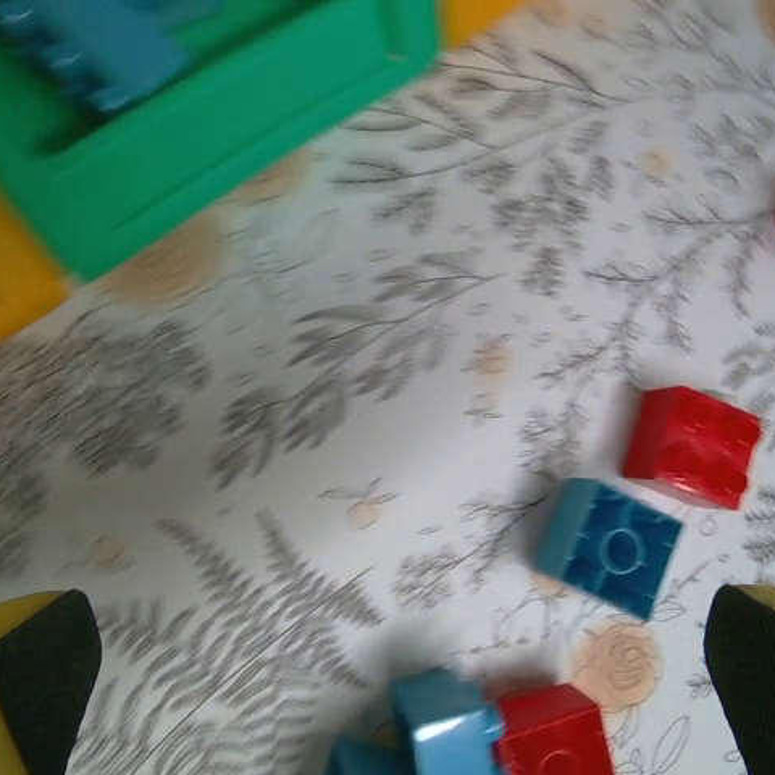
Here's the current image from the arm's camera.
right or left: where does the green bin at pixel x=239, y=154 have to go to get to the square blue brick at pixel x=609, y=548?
Right

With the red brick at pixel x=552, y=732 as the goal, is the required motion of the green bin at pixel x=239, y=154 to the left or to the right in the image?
Right

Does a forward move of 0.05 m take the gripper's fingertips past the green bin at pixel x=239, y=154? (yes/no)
No

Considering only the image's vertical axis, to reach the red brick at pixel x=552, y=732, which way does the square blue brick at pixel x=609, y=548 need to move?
Down

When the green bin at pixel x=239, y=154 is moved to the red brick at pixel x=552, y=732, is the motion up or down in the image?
Down

